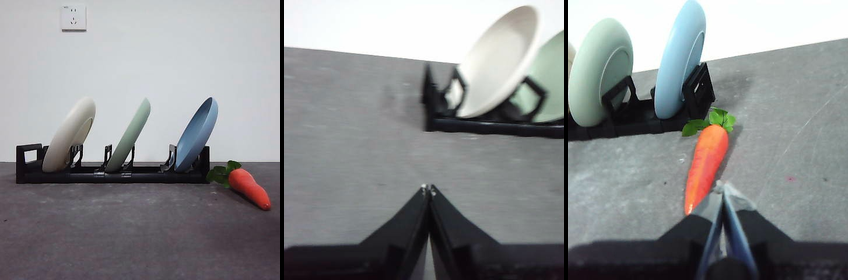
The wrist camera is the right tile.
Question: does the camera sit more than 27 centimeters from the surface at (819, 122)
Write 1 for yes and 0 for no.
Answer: 1

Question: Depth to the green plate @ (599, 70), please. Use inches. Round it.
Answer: Roughly 16 inches.

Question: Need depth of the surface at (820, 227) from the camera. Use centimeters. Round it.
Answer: Roughly 24 centimeters.

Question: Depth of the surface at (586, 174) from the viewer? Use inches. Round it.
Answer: Roughly 16 inches.

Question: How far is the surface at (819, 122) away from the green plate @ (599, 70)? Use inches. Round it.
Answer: Roughly 13 inches.

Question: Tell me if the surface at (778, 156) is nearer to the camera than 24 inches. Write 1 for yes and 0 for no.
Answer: 1

